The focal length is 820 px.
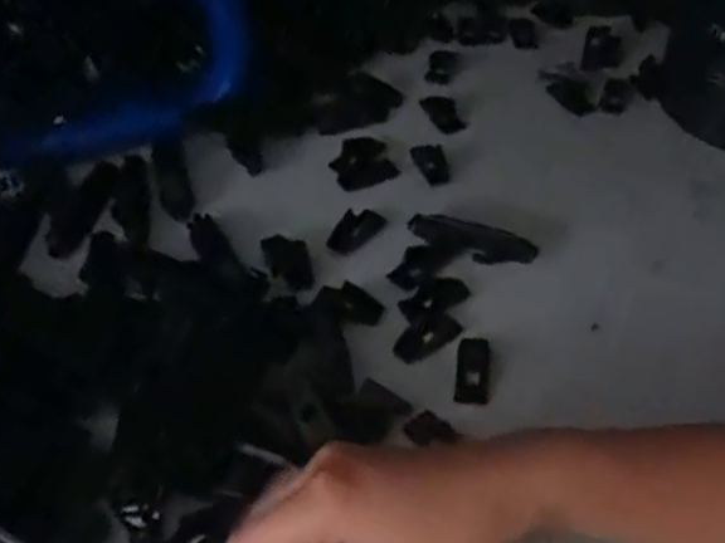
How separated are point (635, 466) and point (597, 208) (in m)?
0.231

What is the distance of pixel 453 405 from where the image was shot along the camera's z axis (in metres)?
0.439

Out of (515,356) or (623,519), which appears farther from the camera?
(515,356)

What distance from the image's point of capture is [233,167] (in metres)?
0.573

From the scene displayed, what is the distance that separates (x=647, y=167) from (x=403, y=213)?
0.179 metres

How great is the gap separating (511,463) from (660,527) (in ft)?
0.246

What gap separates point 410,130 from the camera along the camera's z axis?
1.948ft

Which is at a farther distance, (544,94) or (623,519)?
(544,94)

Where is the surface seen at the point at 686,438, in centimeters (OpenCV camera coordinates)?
(14.4, 7.5, 35.3)

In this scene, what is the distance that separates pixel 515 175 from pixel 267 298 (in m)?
0.186

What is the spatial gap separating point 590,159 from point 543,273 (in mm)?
114

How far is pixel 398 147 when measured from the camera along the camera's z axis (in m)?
0.581

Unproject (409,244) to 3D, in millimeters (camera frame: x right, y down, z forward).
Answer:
(30, -17, 509)

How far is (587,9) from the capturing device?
0.711 m

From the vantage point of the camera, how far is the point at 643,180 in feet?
1.803

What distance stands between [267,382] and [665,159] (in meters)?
0.324

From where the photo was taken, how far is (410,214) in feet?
1.745

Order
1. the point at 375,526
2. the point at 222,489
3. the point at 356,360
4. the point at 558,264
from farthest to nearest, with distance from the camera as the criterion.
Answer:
1. the point at 558,264
2. the point at 356,360
3. the point at 222,489
4. the point at 375,526

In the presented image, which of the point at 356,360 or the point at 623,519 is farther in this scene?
the point at 356,360

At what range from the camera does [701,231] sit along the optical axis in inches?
20.43

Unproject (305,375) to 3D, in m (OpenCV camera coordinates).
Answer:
(-0.029, 0.054, 0.440)

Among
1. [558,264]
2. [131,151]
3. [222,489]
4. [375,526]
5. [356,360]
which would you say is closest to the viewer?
[375,526]

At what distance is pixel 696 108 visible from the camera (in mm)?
644
